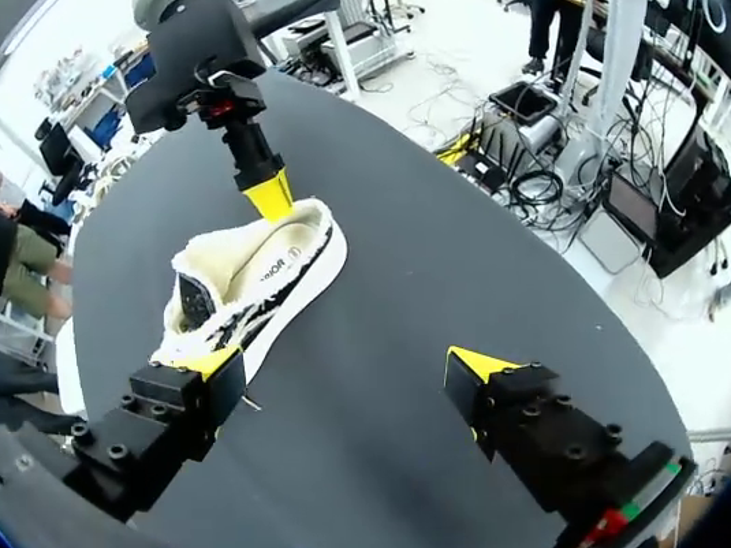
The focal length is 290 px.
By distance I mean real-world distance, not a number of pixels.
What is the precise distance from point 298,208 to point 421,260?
0.13 meters

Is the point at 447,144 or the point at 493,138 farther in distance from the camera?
the point at 447,144

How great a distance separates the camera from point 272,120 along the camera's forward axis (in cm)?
41.0

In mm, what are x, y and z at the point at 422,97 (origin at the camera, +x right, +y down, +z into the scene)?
(347, -1003, 1419)

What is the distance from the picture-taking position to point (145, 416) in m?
0.05

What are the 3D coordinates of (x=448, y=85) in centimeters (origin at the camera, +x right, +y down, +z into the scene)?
(53.1, -113.3, 143.9)

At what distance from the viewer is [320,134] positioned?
374 millimetres

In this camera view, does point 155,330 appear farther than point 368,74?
No

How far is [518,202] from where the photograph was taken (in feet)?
3.15

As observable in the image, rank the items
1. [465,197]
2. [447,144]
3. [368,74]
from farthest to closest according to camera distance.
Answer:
[368,74] → [447,144] → [465,197]

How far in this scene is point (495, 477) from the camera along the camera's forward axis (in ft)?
0.65

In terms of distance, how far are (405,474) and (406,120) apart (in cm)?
152.8

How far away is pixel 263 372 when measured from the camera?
10.70 inches

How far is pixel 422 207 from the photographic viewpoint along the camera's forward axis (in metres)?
0.30

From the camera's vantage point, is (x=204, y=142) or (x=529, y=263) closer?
(x=529, y=263)

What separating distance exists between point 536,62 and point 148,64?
4.36 meters

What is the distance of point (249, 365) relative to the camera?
0.26 m

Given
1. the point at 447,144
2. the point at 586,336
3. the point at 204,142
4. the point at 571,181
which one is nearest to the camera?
the point at 586,336

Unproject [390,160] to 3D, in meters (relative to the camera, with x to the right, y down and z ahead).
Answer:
(0.031, -0.137, 0.333)

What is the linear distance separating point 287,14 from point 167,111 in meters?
1.15

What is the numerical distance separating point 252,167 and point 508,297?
25.6 centimetres

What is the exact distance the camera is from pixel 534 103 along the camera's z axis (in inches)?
32.94

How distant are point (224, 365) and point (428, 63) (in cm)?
212.0
